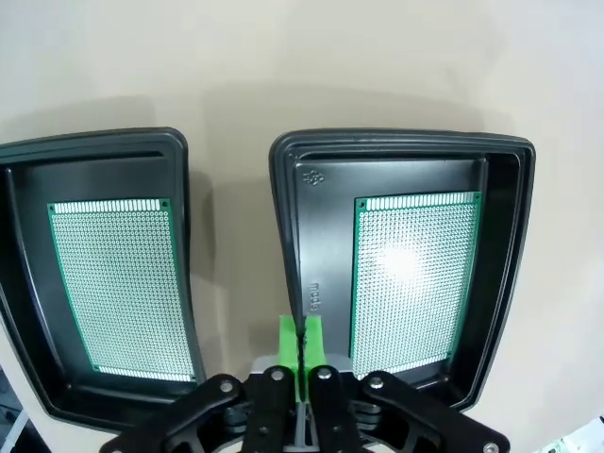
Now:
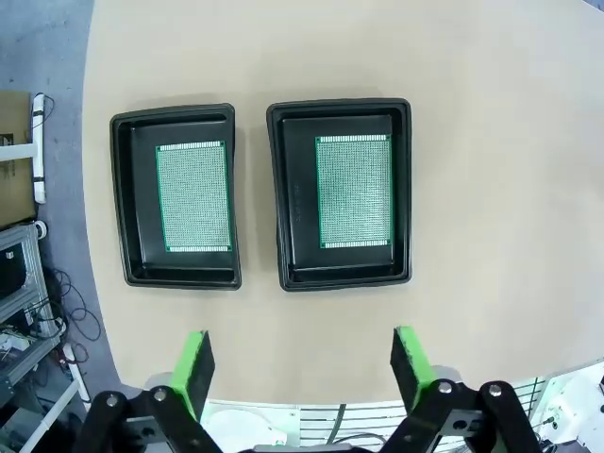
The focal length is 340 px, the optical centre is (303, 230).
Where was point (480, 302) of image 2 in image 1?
[533, 395]
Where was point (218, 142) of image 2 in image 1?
[158, 203]
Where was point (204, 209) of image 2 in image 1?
[144, 316]
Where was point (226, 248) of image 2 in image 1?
[188, 378]
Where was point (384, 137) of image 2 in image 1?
[472, 197]
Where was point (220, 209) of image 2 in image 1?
[174, 321]
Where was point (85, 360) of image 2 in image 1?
hidden
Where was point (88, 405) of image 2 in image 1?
hidden
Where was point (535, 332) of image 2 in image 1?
[572, 406]
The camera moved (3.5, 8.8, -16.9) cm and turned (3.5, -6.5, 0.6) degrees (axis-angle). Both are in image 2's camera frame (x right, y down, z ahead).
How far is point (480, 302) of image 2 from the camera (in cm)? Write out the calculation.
Match in image 1: (533, 395)
Lens distortion: too large to triangulate
Depth by eye ≈ 39.1 cm
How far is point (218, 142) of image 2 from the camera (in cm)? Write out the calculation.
Match in image 1: (158, 203)
Lens distortion: too large to triangulate
Depth by eye ≈ 33.9 cm
